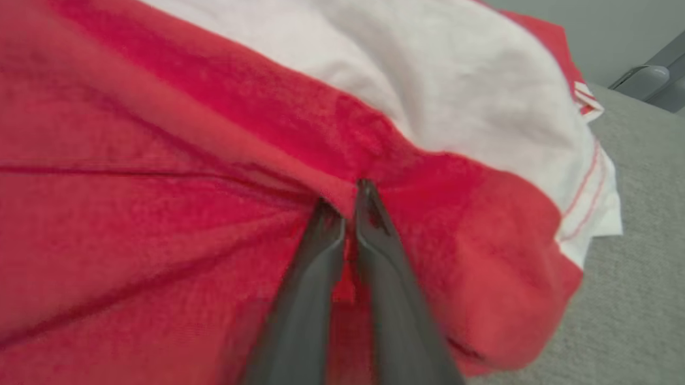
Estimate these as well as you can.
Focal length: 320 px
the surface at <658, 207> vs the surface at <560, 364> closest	The surface at <560, 364>.
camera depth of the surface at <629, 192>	143 millimetres.
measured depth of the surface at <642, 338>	114 millimetres.
